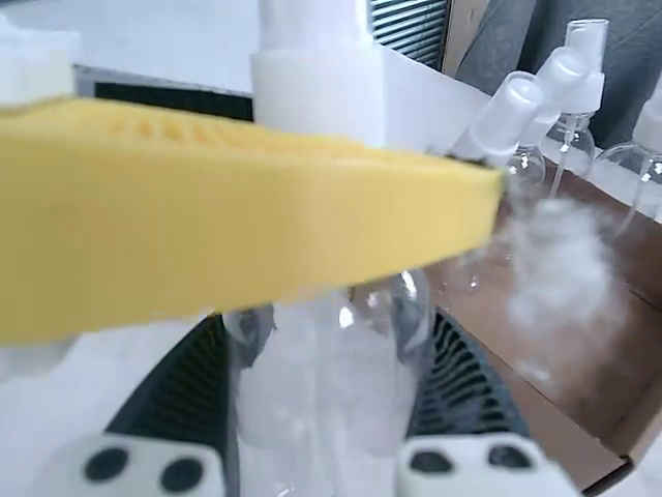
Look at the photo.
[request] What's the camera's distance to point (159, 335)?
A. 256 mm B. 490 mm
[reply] A
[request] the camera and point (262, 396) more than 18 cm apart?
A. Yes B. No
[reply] B
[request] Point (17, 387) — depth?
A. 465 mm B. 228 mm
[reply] B
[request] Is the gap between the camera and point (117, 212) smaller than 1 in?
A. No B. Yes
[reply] A
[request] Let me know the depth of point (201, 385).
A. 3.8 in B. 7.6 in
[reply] A
